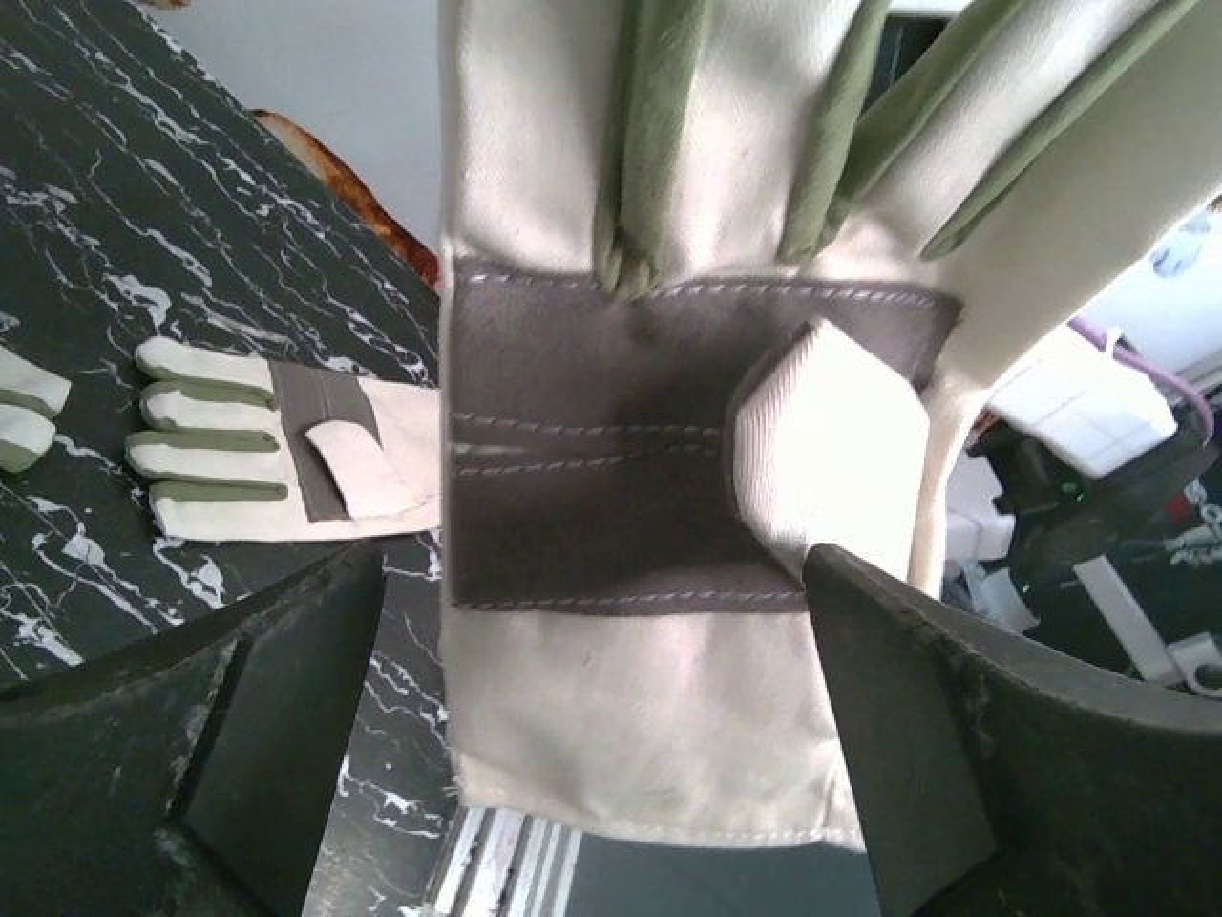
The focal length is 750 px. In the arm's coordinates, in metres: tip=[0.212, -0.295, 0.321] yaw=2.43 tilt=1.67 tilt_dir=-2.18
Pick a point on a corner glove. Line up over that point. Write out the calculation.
Corner glove: pixel (31, 392)
Where the gripper would land: (469, 643)
Offset right in the image ≈ -0.134 m
Offset up in the image ≈ 0.207 m
Image right, in the arm's axes = (cos(yaw), sin(yaw)) = (cos(2.43), sin(2.43)) = (-0.757, 0.653)
Image up, in the arm's axes = (-sin(yaw), cos(yaw)) = (-0.653, -0.757)
Move = offset right · image right + offset up · image up = -0.134 · (-0.757, 0.653) + 0.207 · (-0.653, -0.757) = (-0.034, -0.244) m
Target = tip + move = (0.212, -0.295) + (-0.034, -0.244) = (0.178, -0.539) m
Distance to move = √((-0.034)² + (-0.244)²) = 0.246 m
Lined up to begin with (within 0.02 m)? 0.246 ≥ 0.02, so no
